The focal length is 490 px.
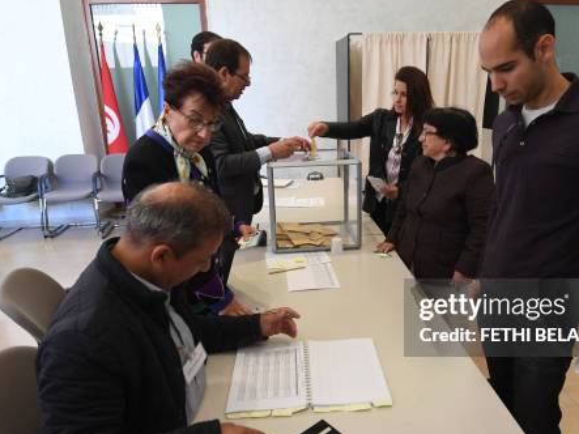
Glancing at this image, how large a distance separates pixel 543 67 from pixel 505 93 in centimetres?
11

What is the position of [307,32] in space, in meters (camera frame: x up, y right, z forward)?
(1.93, 0.20, 5.23)

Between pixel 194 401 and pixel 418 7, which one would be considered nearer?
pixel 194 401

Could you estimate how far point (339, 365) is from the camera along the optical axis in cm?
128

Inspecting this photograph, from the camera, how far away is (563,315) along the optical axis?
54.9 inches

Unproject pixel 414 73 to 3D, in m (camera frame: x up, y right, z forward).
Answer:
(0.72, 0.63, 2.45)

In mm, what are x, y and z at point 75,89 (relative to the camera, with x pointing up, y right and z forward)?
(1279, -2142, 5233)

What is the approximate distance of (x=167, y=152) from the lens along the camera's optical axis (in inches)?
63.5

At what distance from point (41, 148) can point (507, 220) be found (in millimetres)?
5128

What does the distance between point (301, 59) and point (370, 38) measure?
81cm

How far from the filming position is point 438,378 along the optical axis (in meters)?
1.20

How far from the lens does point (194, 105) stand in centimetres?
158

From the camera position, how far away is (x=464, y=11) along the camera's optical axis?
5.16 meters

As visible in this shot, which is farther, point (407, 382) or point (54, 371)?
point (407, 382)

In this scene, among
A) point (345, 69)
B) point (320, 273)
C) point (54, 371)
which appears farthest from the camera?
point (345, 69)

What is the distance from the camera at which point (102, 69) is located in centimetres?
547

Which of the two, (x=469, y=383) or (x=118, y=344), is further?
(x=469, y=383)

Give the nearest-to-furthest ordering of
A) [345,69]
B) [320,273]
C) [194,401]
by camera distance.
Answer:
[194,401] < [320,273] < [345,69]

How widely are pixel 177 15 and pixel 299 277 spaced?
4.45 meters

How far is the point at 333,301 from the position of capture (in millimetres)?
1651

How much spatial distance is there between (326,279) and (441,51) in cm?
382

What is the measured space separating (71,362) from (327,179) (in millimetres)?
2248

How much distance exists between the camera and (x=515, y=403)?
56.8 inches
